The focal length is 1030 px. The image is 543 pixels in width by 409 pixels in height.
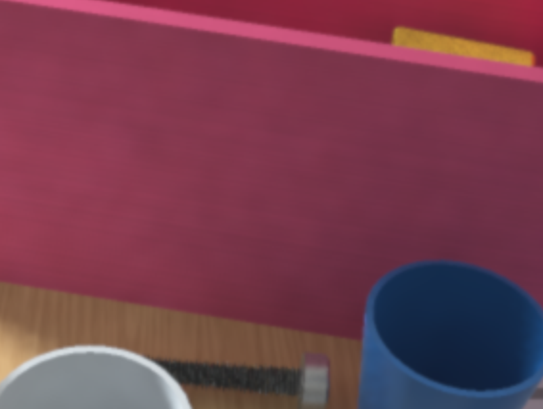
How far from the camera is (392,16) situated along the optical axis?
0.751 meters

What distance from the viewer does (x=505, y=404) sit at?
1.314ft

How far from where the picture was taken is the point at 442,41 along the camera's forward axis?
728 millimetres

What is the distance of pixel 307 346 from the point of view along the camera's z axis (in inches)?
21.33

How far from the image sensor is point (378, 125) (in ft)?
1.526
